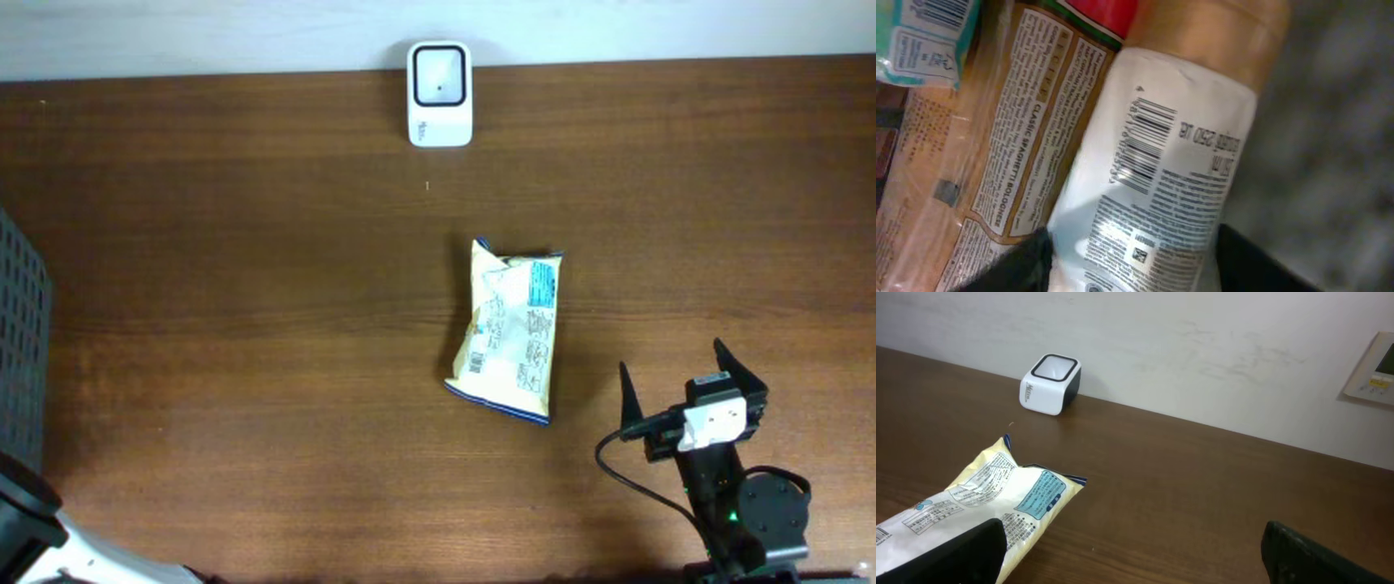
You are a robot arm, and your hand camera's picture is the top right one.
Tell me the horizontal and vertical moves to align the end effector with the white-labelled bottle at (1159,163). Roughly is fine. -> Aiming the tool tip at the white-labelled bottle at (1159,163) without moving forward requires 1 centimeter right and 4 centimeters up.
